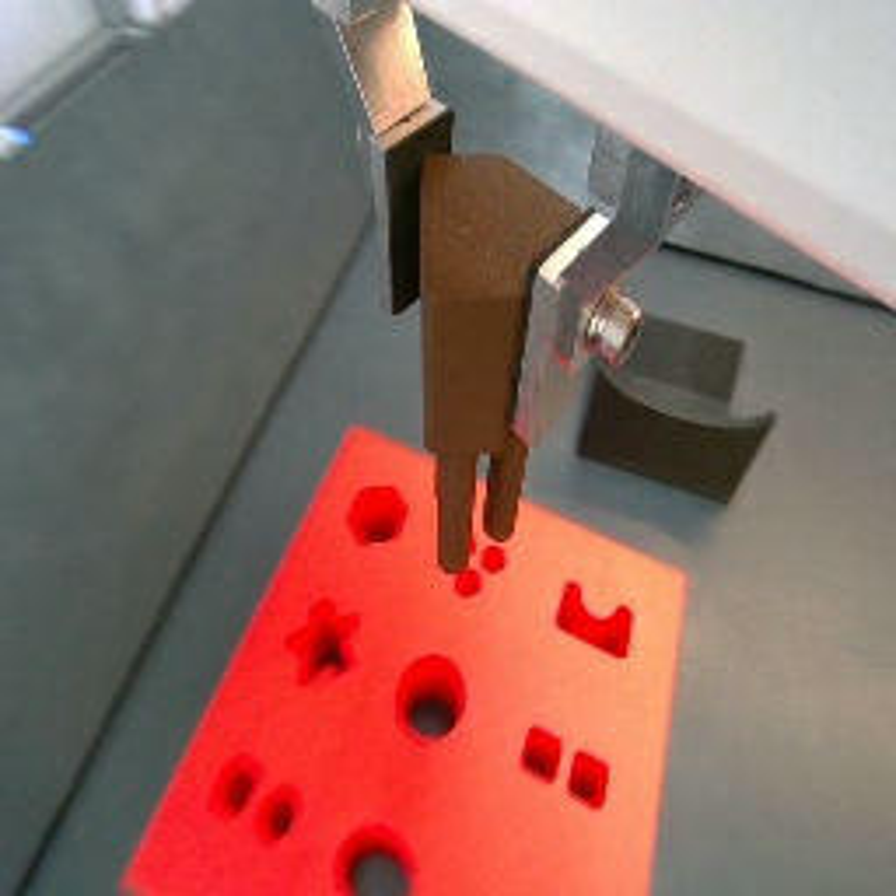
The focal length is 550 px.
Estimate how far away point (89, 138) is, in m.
0.371
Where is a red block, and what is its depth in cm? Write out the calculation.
Pixel: (547, 663)
Edges: (236, 656), (651, 843)
Size in pixels = √((651 − 236)² + (843 − 656)²) = 455 px
Real size ≈ 22.7 cm
Depth = focal length × real size ÷ size in pixels = 550 × 22.7 ÷ 455 = 27.4 cm
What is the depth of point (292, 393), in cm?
46.4
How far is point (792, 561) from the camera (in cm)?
39.1
